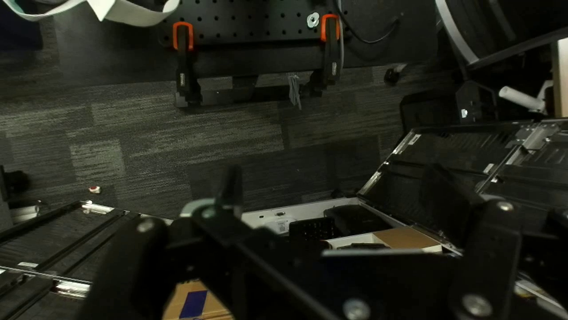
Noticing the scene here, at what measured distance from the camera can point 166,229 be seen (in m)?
0.108

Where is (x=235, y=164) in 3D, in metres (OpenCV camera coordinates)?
(-0.234, 0.018, 1.540)

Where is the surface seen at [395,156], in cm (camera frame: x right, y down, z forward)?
(50.0, -2.1, 147.0)

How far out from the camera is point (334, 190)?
1.592 metres

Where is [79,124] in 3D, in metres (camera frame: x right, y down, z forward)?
(-0.913, -0.163, 1.451)

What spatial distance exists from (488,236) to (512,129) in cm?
105.2

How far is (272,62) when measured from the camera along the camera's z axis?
0.556m

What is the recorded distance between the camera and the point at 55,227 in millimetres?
1032

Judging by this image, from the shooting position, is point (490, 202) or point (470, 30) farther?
point (470, 30)

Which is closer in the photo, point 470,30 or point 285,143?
point 470,30

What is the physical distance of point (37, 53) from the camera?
1.418 metres

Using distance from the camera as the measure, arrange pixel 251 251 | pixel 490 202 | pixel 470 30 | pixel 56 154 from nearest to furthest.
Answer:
pixel 251 251, pixel 490 202, pixel 470 30, pixel 56 154

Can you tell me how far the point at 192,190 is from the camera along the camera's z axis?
1523 mm

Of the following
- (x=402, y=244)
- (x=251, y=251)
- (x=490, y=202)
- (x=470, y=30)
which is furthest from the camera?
(x=470, y=30)

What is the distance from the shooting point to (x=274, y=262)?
82mm

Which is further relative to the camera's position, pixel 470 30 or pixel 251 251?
pixel 470 30

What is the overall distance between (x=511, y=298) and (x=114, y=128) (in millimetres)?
1628

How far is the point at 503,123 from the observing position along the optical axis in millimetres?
991

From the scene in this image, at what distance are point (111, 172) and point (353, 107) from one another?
117.3 centimetres

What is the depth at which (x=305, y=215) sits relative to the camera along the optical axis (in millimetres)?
1399

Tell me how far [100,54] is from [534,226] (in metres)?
0.591

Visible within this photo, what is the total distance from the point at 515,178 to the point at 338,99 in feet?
2.937

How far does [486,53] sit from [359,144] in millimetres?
648
